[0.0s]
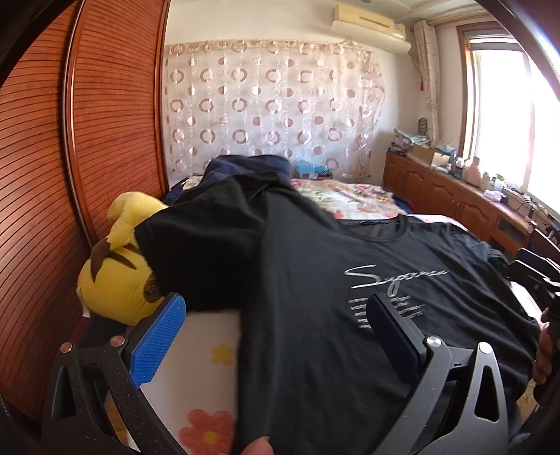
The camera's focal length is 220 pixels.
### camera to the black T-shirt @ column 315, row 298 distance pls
Depth: 23.8cm.

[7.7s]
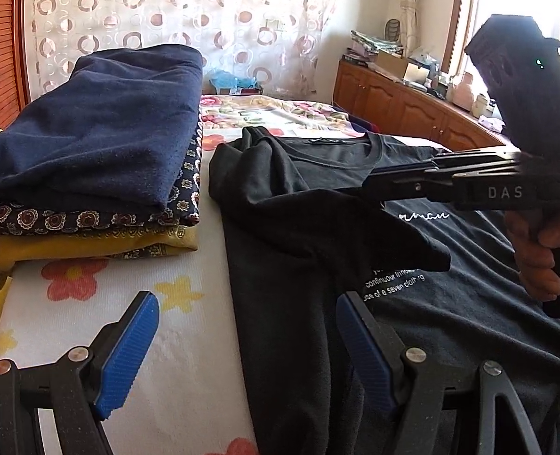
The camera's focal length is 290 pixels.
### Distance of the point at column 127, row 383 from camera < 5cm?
no

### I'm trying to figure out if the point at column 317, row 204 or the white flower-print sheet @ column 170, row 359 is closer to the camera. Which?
The white flower-print sheet @ column 170, row 359 is closest.

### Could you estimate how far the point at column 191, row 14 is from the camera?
About 144.0cm.

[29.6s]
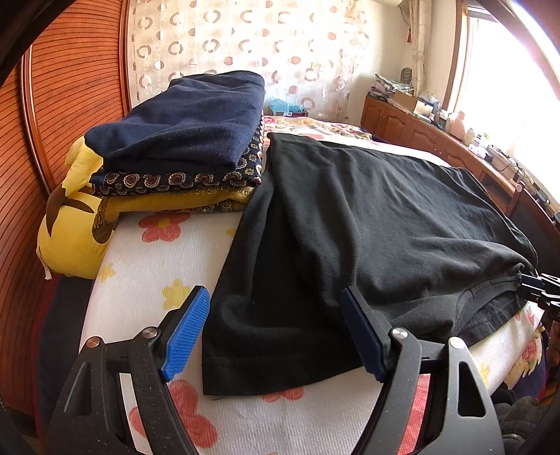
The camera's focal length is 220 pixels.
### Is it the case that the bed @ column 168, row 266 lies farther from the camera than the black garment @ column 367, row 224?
no

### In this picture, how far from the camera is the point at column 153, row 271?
Maybe 14.5cm.

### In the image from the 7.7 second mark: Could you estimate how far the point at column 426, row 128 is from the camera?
144.0cm or so.

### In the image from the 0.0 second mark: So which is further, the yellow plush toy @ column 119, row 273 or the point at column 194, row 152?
It would be the point at column 194, row 152.

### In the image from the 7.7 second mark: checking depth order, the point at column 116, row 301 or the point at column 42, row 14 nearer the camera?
It looks like the point at column 116, row 301 is nearer.

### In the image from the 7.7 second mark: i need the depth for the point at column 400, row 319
About 17.9cm.

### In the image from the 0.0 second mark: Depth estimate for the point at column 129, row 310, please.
Around 36.1cm.

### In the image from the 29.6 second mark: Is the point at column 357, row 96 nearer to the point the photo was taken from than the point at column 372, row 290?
no

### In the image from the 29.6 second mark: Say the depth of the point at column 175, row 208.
17.5cm or so.

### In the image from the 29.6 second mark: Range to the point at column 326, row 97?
About 173.1cm.

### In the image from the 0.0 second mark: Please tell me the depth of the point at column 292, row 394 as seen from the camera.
I'd estimate 14.4cm.

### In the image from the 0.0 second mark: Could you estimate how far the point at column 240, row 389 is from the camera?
Estimated at 13.6cm.

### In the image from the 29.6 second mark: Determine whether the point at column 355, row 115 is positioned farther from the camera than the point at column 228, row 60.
yes

